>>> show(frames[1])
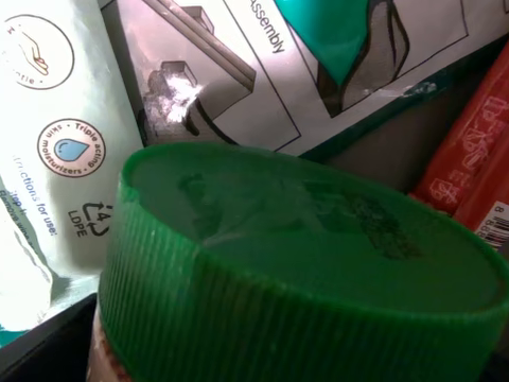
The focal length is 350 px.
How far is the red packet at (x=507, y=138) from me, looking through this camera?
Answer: About 0.085 m
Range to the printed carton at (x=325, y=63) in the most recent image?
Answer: About 0.082 m
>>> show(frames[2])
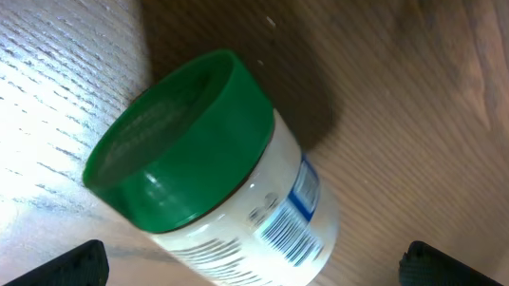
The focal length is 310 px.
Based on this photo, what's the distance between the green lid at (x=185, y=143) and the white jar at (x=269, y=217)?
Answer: About 0.035 m
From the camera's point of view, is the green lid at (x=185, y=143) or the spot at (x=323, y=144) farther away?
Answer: The spot at (x=323, y=144)
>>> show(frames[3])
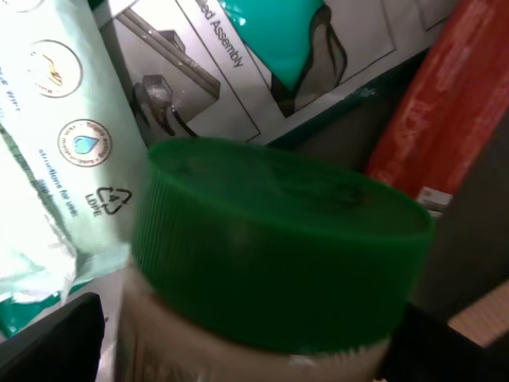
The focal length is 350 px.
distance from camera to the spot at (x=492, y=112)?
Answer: About 0.101 m
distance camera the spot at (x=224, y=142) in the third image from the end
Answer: About 0.085 m
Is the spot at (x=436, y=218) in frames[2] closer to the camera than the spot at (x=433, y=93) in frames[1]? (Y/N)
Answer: N
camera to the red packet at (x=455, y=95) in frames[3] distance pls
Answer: About 0.100 m
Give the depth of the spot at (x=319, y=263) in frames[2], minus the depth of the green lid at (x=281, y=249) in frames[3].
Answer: 0.056 m
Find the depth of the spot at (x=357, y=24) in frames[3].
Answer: About 0.098 m
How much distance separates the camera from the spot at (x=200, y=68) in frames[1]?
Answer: About 0.079 m
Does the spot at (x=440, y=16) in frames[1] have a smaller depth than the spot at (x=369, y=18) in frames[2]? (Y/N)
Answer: Y
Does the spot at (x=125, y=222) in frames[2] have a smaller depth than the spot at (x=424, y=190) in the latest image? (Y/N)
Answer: N
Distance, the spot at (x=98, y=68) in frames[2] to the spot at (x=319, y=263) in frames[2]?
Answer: About 0.116 m
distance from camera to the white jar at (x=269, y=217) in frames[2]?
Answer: About 0.097 m
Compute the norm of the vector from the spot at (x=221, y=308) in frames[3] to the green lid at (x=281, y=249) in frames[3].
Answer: About 0.015 m
